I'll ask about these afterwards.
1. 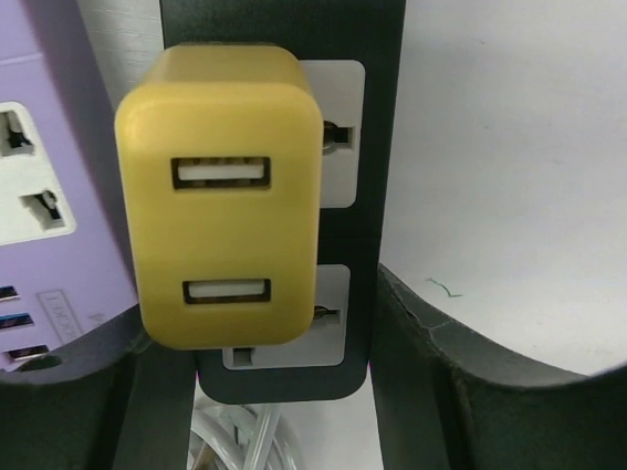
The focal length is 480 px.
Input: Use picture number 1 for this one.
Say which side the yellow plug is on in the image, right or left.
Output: left
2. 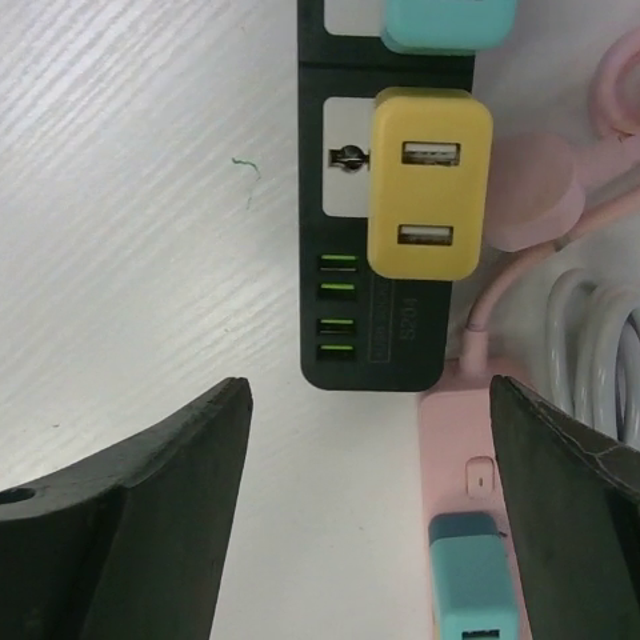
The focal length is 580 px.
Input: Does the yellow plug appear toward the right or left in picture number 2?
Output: right
